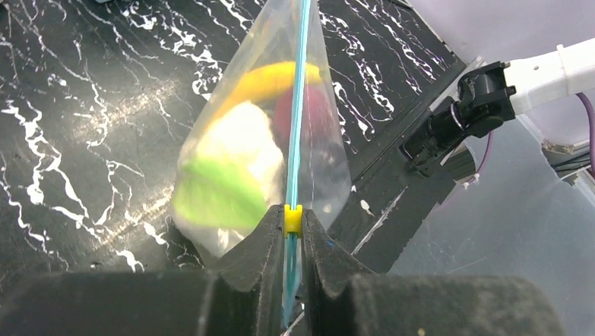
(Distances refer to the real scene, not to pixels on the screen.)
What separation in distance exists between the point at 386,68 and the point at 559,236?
477 mm

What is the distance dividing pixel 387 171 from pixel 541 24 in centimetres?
45.5

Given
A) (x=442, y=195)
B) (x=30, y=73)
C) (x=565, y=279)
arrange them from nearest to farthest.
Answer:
(x=30, y=73), (x=442, y=195), (x=565, y=279)

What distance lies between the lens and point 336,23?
596 mm

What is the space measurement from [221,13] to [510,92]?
427mm

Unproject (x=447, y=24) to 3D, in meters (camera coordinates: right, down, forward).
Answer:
(0.337, -0.322, 0.738)

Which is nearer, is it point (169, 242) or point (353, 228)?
point (169, 242)

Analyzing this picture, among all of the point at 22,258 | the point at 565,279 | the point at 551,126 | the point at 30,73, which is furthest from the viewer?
the point at 551,126

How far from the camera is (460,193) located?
1.854 ft

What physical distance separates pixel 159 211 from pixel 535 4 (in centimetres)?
75.6

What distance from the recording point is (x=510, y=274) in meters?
0.542

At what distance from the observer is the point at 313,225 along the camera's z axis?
11.5 cm

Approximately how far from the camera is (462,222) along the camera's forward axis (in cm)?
54.2

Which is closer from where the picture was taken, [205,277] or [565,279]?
[205,277]

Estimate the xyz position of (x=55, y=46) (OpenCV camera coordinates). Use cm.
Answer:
(-27.9, -14.0, 37.6)

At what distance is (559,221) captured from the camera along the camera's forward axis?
655mm

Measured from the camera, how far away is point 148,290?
1.25 inches

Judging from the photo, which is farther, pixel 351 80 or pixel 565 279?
pixel 565 279

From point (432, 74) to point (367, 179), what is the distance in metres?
0.311

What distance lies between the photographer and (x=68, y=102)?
14.20 inches

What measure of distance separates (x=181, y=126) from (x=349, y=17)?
1.298 ft

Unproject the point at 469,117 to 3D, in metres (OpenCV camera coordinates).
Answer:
(0.259, -0.075, 0.493)

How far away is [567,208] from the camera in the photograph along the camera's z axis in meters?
0.682
